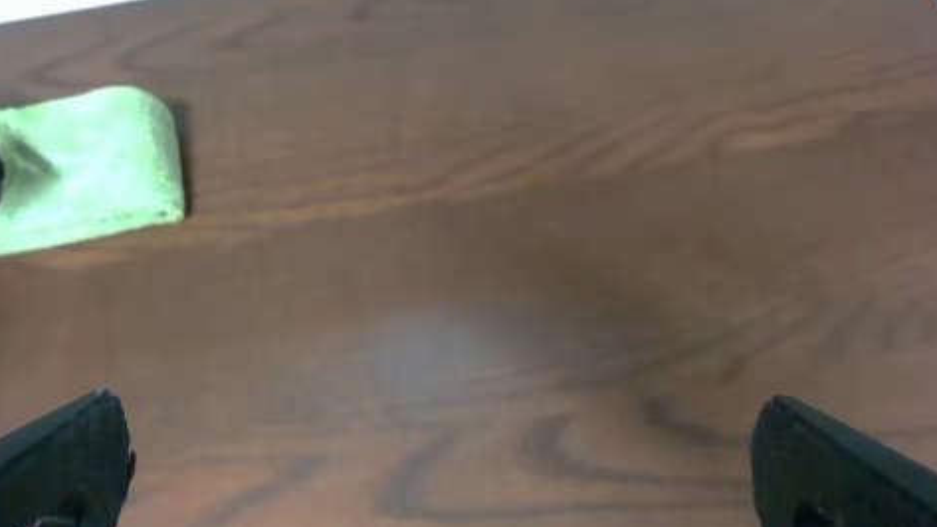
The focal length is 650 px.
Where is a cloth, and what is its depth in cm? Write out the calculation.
Position in the image: (88, 145)
Edges: (2, 182), (177, 147)
Apparent size = √((177 − 2)² + (182 − 147)²) = 178 px
Physical size ≈ 14.0 cm
Distance = focal length × physical size ÷ apparent size = 650 × 14.0 ÷ 178 = 51.1 cm
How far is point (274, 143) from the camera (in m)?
0.562
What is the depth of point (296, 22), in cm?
65.9
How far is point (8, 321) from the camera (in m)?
0.478
